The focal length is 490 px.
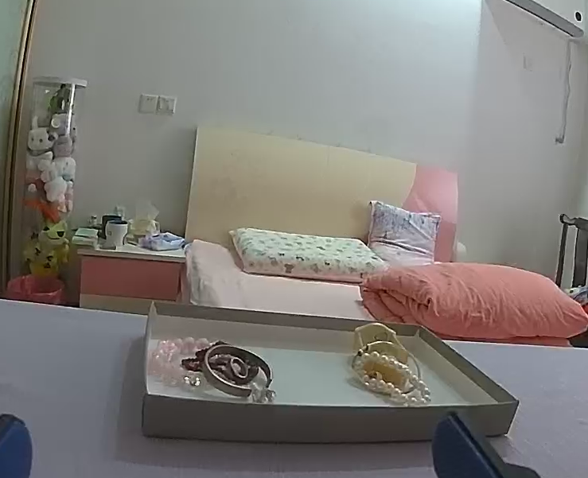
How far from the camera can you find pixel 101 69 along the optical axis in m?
2.132

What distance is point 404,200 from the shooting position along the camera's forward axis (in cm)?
260.6

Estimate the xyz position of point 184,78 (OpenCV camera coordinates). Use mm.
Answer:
(-512, -792, 2257)

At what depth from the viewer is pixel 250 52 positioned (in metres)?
2.321

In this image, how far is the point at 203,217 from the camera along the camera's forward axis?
2319 mm

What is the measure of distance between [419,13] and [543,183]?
1364 mm

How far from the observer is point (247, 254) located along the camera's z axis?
2020 millimetres

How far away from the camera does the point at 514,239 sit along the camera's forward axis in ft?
9.731

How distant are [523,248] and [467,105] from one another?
101.0 cm

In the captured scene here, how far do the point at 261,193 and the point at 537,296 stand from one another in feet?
4.538

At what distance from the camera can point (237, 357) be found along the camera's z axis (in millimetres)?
442

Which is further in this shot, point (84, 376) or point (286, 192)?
point (286, 192)

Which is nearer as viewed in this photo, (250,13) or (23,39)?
(23,39)

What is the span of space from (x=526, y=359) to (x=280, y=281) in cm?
136.9

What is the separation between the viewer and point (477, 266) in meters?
1.667

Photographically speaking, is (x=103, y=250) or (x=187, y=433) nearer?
(x=187, y=433)

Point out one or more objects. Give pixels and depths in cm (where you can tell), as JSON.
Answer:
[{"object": "dark bangle", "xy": [231, 371]}, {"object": "shallow grey tray", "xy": [317, 425], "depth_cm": 34.1}, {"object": "bed", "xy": [364, 274]}, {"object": "pink bead bracelet", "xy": [168, 356]}, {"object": "white pearl strand", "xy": [394, 382]}]

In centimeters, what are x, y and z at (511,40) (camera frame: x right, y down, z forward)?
(140.8, -128.0, 272.7)
